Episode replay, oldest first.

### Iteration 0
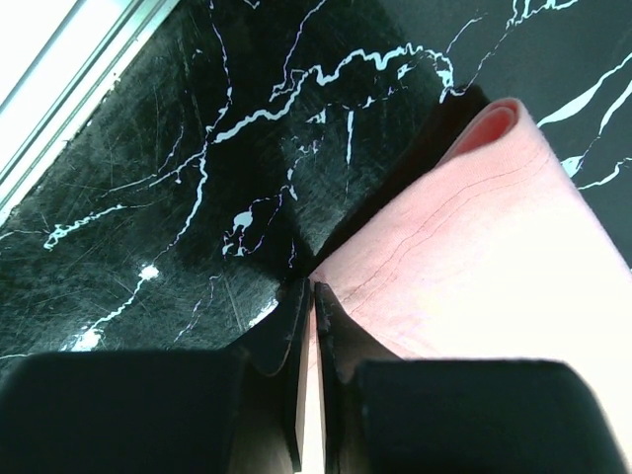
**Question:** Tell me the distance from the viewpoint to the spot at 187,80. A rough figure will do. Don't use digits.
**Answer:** Ten centimetres.


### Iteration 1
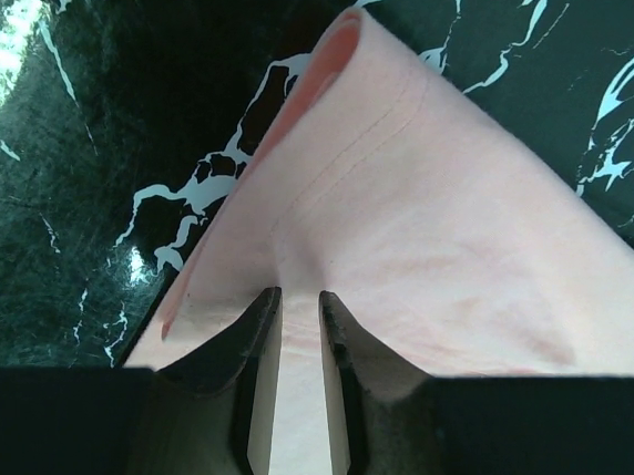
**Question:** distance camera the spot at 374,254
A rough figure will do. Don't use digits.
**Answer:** Sixteen centimetres.

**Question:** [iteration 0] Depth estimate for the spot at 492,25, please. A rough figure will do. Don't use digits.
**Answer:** Twelve centimetres.

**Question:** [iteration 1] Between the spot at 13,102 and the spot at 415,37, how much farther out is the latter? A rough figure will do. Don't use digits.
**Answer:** Three centimetres.

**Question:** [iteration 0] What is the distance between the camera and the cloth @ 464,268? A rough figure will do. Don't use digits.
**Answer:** Sixteen centimetres.

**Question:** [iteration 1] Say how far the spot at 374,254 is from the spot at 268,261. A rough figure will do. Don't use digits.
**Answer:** Four centimetres.

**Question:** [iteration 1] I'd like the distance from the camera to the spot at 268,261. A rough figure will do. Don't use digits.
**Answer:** Fourteen centimetres.

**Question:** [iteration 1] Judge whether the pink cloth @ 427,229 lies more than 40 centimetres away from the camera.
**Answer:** No.

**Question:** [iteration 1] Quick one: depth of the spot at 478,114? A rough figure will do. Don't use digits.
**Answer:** Fourteen centimetres.

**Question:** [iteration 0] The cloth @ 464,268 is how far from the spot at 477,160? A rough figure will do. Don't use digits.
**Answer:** Five centimetres.

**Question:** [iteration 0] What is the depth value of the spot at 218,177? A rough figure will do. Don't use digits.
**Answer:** Twelve centimetres.

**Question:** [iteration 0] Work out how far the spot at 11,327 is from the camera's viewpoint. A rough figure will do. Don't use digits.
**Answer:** Thirteen centimetres.

